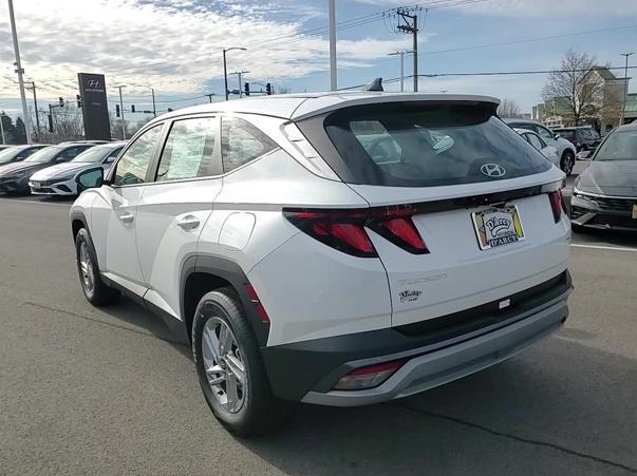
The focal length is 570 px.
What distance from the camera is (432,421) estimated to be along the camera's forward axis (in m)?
3.20

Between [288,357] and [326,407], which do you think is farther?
[326,407]

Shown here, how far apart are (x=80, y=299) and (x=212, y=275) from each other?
3.35 m

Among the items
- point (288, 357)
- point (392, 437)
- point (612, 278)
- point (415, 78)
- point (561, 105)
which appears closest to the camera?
point (288, 357)

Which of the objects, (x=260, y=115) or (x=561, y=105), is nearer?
(x=260, y=115)

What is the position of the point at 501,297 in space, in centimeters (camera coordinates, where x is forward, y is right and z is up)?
(283, 90, -29)

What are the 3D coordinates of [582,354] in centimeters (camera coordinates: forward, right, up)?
(401, 184, -81)

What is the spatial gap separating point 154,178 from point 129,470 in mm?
1967

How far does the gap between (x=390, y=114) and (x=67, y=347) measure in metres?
3.25

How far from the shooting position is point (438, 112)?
307cm

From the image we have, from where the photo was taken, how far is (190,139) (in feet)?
12.2

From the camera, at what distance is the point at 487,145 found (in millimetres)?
3095

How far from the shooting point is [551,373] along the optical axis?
3726 millimetres

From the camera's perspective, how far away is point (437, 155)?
2822mm

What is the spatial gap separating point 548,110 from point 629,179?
248 feet

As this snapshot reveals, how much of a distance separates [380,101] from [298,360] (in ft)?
4.36

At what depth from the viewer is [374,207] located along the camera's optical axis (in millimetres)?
2434

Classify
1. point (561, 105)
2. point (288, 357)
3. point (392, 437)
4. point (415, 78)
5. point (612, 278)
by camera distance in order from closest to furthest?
point (288, 357) → point (392, 437) → point (612, 278) → point (415, 78) → point (561, 105)

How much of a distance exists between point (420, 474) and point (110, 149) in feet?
52.8

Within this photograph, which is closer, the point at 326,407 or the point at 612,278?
the point at 326,407

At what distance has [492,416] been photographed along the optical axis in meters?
3.22

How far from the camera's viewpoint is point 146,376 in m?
3.93

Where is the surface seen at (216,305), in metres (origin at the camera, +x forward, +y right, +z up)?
(3.00, -0.54, -0.36)
